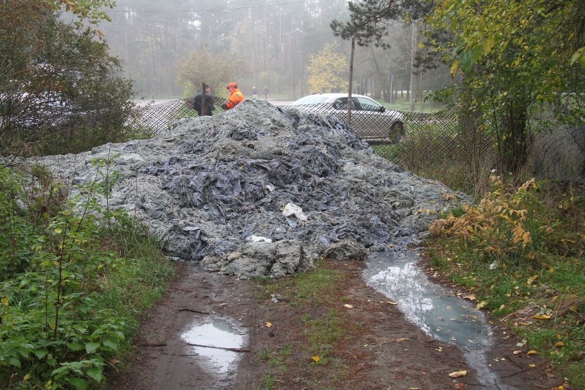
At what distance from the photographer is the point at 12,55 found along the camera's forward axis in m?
9.72

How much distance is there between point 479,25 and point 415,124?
6458 mm

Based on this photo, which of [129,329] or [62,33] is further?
[62,33]

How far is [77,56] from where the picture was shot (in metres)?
11.7

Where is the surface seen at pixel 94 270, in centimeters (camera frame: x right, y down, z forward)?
(-176, 67, 460)

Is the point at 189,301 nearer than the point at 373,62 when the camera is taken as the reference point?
Yes

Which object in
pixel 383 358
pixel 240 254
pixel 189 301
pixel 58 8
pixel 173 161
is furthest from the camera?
pixel 58 8

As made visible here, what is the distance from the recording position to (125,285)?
17.2 feet

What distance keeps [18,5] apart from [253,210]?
6.27 metres

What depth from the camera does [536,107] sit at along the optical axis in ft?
24.8

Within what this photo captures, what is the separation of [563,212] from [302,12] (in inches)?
2517

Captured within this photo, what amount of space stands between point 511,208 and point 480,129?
3.59 m

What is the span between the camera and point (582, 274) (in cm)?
517

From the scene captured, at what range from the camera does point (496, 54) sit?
26.9 ft

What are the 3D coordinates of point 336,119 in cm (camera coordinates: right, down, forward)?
(101, -174, 1193)

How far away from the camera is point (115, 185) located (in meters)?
7.75

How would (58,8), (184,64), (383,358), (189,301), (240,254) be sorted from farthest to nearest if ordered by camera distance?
1. (184,64)
2. (58,8)
3. (240,254)
4. (189,301)
5. (383,358)

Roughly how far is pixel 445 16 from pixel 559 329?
14.7ft

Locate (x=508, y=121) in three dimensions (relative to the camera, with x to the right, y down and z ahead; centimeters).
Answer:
(385, -132, 921)

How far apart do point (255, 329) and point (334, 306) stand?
2.91ft

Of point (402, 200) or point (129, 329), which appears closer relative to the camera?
point (129, 329)

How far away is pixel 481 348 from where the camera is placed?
14.5 ft

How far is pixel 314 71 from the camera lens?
48.1 m
